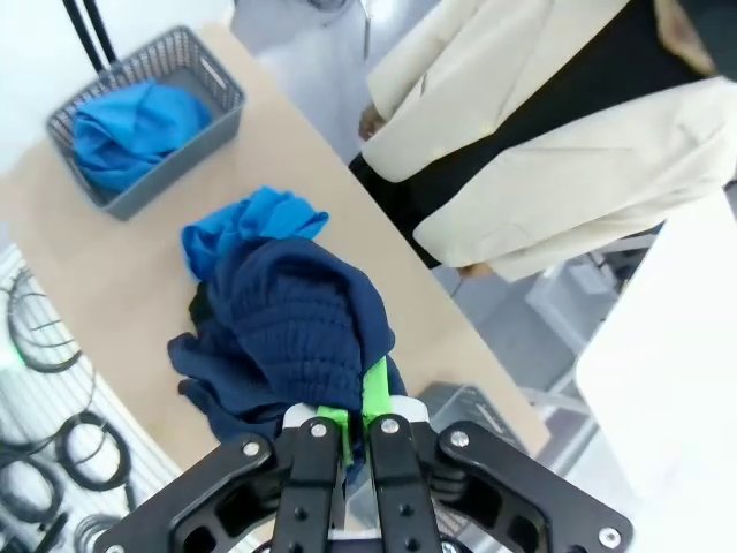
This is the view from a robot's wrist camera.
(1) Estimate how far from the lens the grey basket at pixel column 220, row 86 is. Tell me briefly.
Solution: 658 mm from the camera.
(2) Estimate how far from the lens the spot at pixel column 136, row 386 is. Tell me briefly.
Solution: 643 mm from the camera.
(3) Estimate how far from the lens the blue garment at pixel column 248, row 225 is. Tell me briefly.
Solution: 606 mm from the camera.
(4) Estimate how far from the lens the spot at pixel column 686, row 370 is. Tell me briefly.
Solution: 1075 mm from the camera.
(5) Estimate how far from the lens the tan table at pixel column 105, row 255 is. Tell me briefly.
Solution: 643 mm from the camera.
